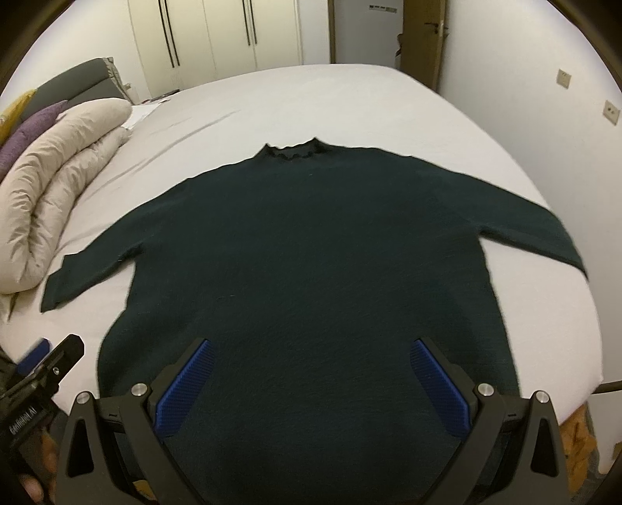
closer to camera: the spot at pixel (152, 215) or the spot at pixel (112, 311)?
Answer: the spot at pixel (112, 311)
Which has more distance from the camera: the spot at pixel (293, 171) or the spot at pixel (287, 139)?
Answer: the spot at pixel (287, 139)
I want to know how far the spot at pixel (293, 171) is from the spot at pixel (488, 171). I need it in centimetres. Roughly is fine.
Answer: 37 cm
Estimate the distance between the camera and the spot at pixel (488, 171). I need it in centimetres. Roughly is fine.
Answer: 33 cm
Distance of the spot at pixel (498, 271) from the lens in centimetres? Roughly is fine.
Answer: 23 cm
